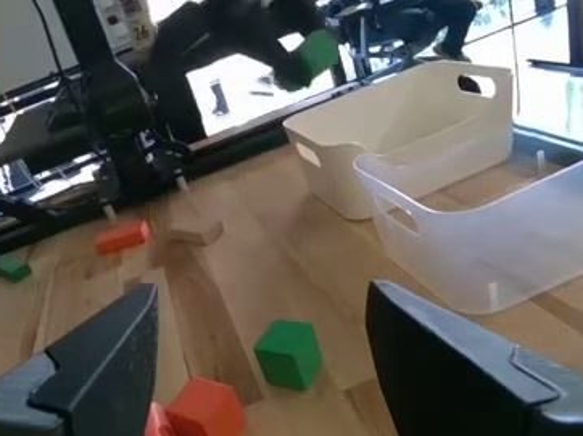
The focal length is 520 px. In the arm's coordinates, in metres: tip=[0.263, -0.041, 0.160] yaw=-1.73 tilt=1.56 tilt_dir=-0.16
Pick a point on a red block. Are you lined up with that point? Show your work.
Red block: at (203, 412)
Spot straight below the gripper: below the picture
Offset right in the picture ≈ -0.065 m
Offset up in the picture ≈ 0.138 m
Picture right, in the arm's axes = (cos(yaw), sin(yaw)) = (cos(-1.73), sin(-1.73)) = (-0.159, -0.987)
Picture up, in the arm's axes = (-sin(yaw), cos(yaw)) = (0.987, -0.159)
Move = offset right × picture right + offset up × picture up = -0.065 × (-0.159, -0.987) + 0.138 × (0.987, -0.159) = (0.147, 0.042) m
New position = tip + move = (0.263, -0.041) + (0.147, 0.042) = (0.410, 0.001) m
Length of the move = √(0.147² + 0.042²) = 0.153 m
Lined up (within 0.02 m)? 0.153 ≥ 0.02, so no
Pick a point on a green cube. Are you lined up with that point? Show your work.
Green cube: at (290, 357)
Spot straight below the gripper: below the picture
Offset right in the picture ≈ -0.011 m
Offset up in the picture ≈ 0.167 m
Picture right, in the arm's axes = (cos(yaw), sin(yaw)) = (cos(-1.73), sin(-1.73)) = (-0.159, -0.987)
Picture up, in the arm's axes = (-sin(yaw), cos(yaw)) = (0.987, -0.159)
Move = offset right × picture right + offset up × picture up = -0.011 × (-0.159, -0.987) + 0.167 × (0.987, -0.159) = (0.167, -0.016) m
New position = tip + move = (0.263, -0.041) + (0.167, -0.016) = (0.430, -0.057) m
Length of the move = √(0.167² + (-0.016)²) = 0.168 m
Lined up (within 0.02 m)? 0.168 ≥ 0.02, so no
